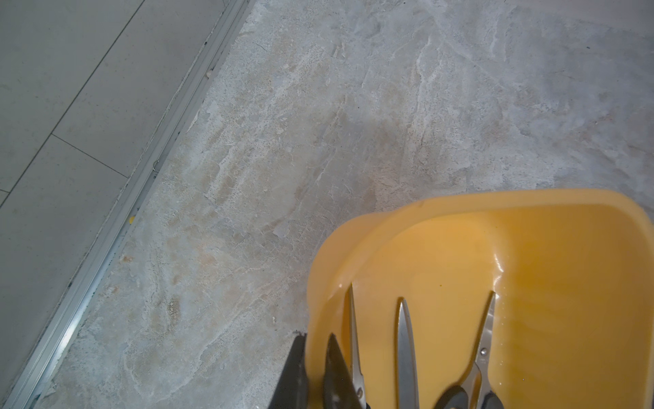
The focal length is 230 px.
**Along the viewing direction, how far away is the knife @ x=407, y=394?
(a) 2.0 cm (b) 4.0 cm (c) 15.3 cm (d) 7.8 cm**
c

